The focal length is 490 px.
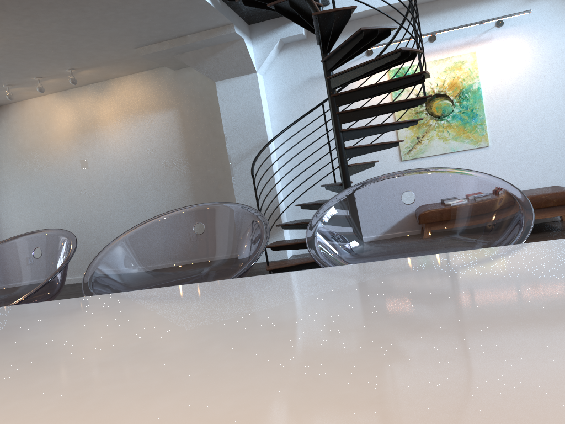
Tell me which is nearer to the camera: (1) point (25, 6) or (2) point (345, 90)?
(1) point (25, 6)

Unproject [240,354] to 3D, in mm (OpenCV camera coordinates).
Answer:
(-46, 158, 541)

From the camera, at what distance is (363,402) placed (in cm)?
38

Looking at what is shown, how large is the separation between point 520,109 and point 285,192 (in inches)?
126

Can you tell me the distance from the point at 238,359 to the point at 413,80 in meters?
4.62

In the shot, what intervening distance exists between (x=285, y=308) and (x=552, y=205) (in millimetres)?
5442

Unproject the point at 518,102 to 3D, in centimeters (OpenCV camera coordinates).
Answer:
(294, -137, 611)

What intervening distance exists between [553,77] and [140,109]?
559cm

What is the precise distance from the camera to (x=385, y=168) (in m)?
6.56

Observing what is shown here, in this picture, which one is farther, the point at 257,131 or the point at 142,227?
the point at 257,131

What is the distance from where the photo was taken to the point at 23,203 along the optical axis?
7.93 metres

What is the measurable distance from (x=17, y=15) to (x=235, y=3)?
2.29 metres

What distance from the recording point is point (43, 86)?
7152mm

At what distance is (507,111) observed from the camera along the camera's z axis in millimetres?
6145

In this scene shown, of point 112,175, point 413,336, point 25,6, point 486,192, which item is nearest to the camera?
point 413,336

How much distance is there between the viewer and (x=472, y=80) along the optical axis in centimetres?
620

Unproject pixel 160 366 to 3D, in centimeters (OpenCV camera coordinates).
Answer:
(-14, 17, 55)

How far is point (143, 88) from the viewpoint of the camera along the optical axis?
7.25 m

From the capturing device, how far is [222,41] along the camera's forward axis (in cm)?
613

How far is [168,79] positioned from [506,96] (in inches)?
182

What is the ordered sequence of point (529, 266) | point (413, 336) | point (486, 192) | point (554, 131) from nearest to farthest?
point (413, 336)
point (529, 266)
point (486, 192)
point (554, 131)

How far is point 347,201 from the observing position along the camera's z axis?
1375mm
